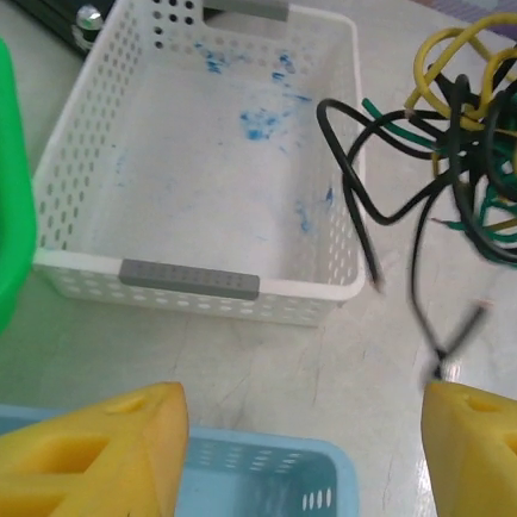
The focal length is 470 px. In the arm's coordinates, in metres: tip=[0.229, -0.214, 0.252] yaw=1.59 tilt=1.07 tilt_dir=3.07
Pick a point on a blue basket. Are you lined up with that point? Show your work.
Blue basket: pixel (240, 474)
Spot straight below the gripper: (242, 510)
Offset right in the picture ~ -0.003 m
Offset up in the picture ~ 0.019 m
Picture right, in the arm's axes = (cos(yaw), sin(yaw)) = (cos(1.59), sin(1.59)) = (-0.019, 1.000)
Picture up, in the arm's axes = (-sin(yaw), cos(yaw)) = (-1.000, -0.019)
Move = offset right * picture right + offset up * picture up = -0.003 * (-0.019, 1.000) + 0.019 * (-1.000, -0.019) = (-0.019, -0.003) m
Target = tip + move = (0.229, -0.214) + (-0.019, -0.003) = (0.210, -0.217) m
Length of the move = sqrt((-0.019)**2 + (-0.003)**2) = 0.019 m
Lined up (within 0.02 m)? 0.019 < 0.02, so yes
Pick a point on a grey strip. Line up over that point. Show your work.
Grey strip: pixel (136, 273)
Spot straight below the gripper: (242, 510)
Offset right in the picture ~ -0.071 m
Offset up in the picture ~ 0.109 m
Picture right, in the arm's axes = (cos(yaw), sin(yaw)) = (cos(1.59), sin(1.59)) = (-0.019, 1.000)
Picture up, in the arm's axes = (-sin(yaw), cos(yaw)) = (-1.000, -0.019)
Move = offset right * picture right + offset up * picture up = -0.071 * (-0.019, 1.000) + 0.109 * (-1.000, -0.019) = (-0.108, -0.073) m
Target = tip + move = (0.229, -0.214) + (-0.108, -0.073) = (0.121, -0.287) m
Length of the move = sqrt((-0.108)**2 + (-0.073)**2) = 0.130 m
Lined up already (within 0.02 m)? 0.130 >= 0.02, so no
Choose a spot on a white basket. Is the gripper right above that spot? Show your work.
White basket: pixel (190, 180)
Spot straight below the gripper: (242, 510)
Offset right in the picture ~ -0.061 m
Offset up in the picture ~ 0.246 m
Picture right, in the arm's axes = (cos(yaw), sin(yaw)) = (cos(1.59), sin(1.59)) = (-0.019, 1.000)
Picture up, in the arm's axes = (-sin(yaw), cos(yaw)) = (-1.000, -0.019)
Move = offset right * picture right + offset up * picture up = -0.061 * (-0.019, 1.000) + 0.246 * (-1.000, -0.019) = (-0.245, -0.066) m
Target = tip + move = (0.229, -0.214) + (-0.245, -0.066) = (-0.016, -0.280) m
Length of the move = sqrt((-0.245)**2 + (-0.066)**2) = 0.254 m
Lined up (within 0.02 m)? 0.254 >= 0.02, so no
